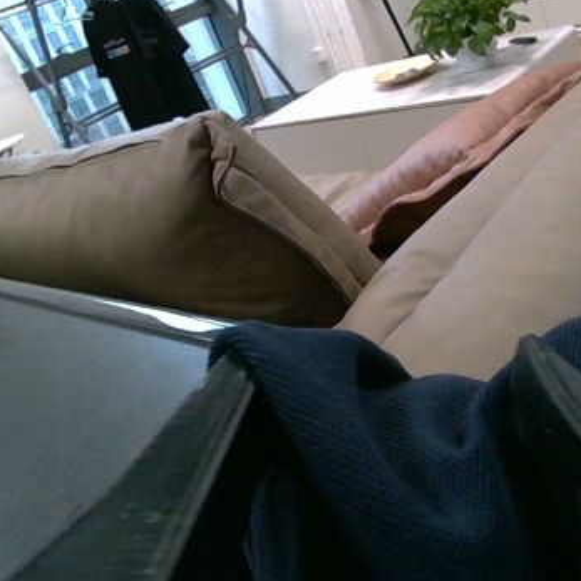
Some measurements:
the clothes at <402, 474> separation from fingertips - 2.0 centimeters
